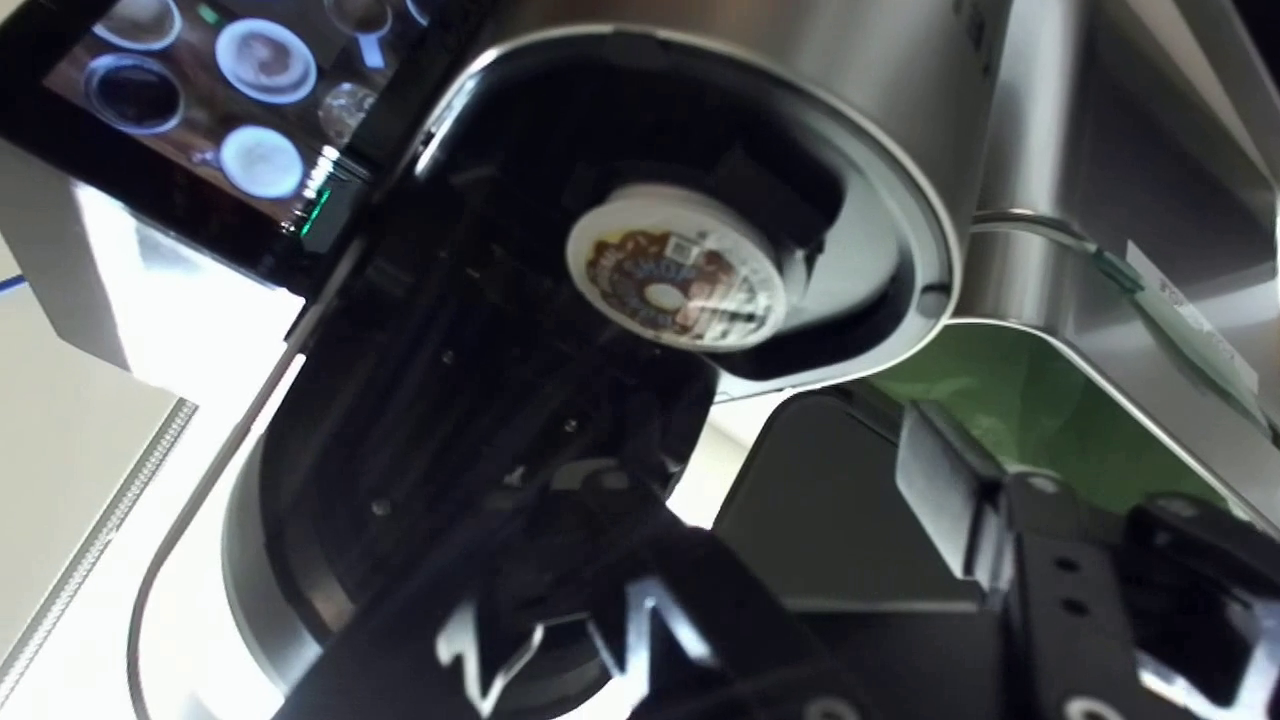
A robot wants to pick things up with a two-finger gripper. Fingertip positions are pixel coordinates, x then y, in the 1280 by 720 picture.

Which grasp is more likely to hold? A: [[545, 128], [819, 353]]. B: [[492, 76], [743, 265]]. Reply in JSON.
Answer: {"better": "A", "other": "finger_hits_object"}

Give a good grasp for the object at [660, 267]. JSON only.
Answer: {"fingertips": [[578, 161], [789, 333]]}

